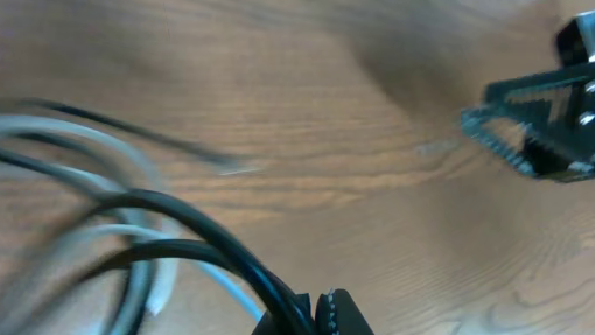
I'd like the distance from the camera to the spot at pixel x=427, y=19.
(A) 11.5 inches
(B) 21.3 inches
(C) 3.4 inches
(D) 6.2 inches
(B)
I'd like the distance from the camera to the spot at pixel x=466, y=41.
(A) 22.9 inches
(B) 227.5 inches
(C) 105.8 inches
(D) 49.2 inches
(A)
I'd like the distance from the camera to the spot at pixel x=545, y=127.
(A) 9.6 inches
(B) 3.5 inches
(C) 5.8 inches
(A)
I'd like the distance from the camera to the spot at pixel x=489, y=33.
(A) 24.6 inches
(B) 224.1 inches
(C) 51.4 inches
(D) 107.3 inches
(A)
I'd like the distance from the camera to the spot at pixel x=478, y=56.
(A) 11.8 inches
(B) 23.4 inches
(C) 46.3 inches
(B)
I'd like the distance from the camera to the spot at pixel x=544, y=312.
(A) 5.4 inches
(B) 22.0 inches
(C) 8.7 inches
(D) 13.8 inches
(B)
